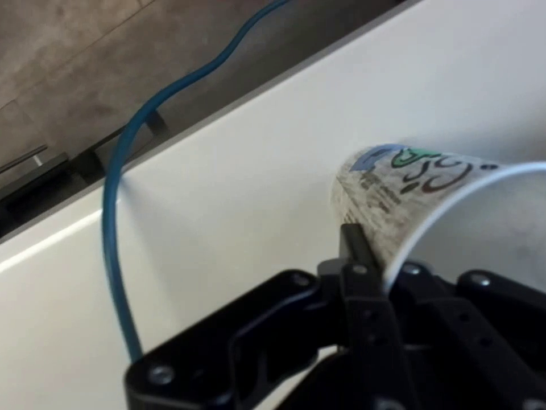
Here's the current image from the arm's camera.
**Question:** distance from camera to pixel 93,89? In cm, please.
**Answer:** 118.5 cm.

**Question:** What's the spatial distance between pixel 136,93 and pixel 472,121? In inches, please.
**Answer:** 42.9 in.

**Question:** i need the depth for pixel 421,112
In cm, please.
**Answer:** 23.9 cm.

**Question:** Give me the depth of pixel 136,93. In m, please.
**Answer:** 1.174 m.

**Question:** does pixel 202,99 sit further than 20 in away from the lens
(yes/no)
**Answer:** Yes.

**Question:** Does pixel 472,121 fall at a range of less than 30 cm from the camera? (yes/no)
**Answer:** Yes.

